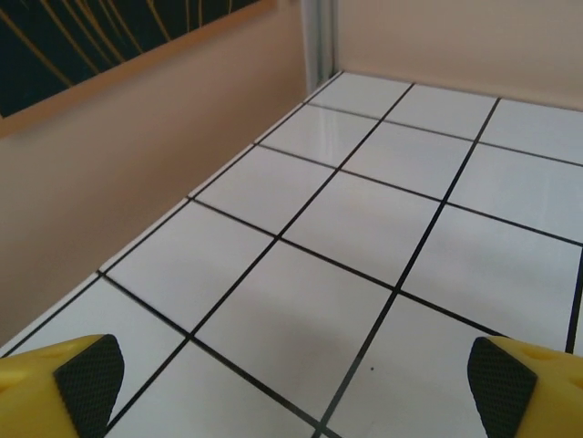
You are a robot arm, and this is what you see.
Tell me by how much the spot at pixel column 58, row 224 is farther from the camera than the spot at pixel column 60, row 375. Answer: 8.3 in
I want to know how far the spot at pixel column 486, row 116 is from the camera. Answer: 15.2 in
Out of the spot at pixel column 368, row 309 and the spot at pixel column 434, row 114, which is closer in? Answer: The spot at pixel column 368, row 309
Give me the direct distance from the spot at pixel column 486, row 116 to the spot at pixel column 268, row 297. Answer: 12.3 in
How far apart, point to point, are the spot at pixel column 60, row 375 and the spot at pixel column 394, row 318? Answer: 7.8 in
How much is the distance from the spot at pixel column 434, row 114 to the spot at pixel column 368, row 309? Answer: 10.4 in
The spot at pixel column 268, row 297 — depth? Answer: 9.9 in
